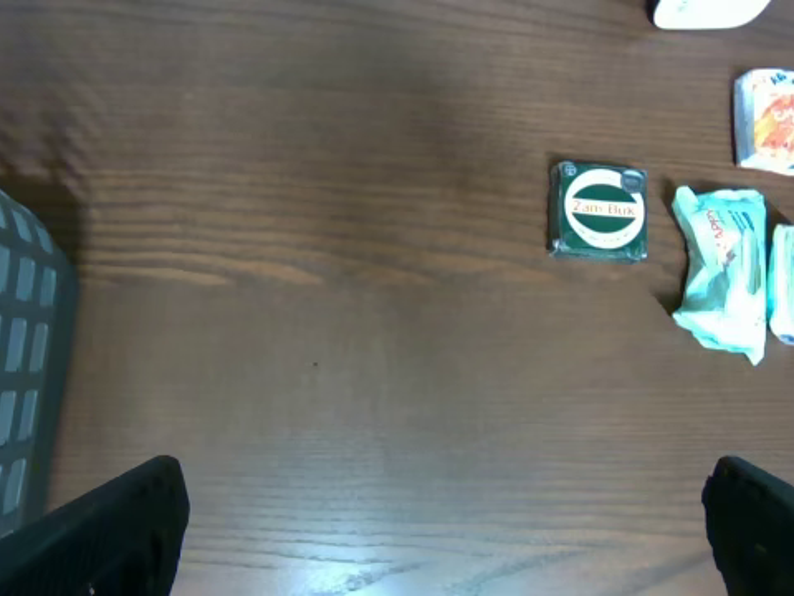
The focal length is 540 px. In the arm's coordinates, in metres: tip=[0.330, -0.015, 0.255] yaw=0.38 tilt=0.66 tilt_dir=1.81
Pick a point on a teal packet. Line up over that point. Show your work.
Teal packet: pixel (722, 216)
Spot straight below the gripper: (393, 428)
Offset right in the image ~ 0.221 m
Offset up in the image ~ 0.146 m
Image right, in the arm's axes = (cos(yaw), sin(yaw)) = (cos(0.38), sin(0.38)) = (0.929, 0.371)
Image up, in the arm's axes = (-sin(yaw), cos(yaw)) = (-0.371, 0.929)
Move = offset right * image right + offset up * image up = 0.221 * (0.929, 0.371) + 0.146 * (-0.371, 0.929) = (0.151, 0.218) m
Goal = tip + move = (0.330, -0.015) + (0.151, 0.218) = (0.481, 0.203) m
Length of the move = sqrt(0.151**2 + 0.218**2) = 0.265 m
Lined up to begin with (within 0.02 m)? 0.265 >= 0.02, so no
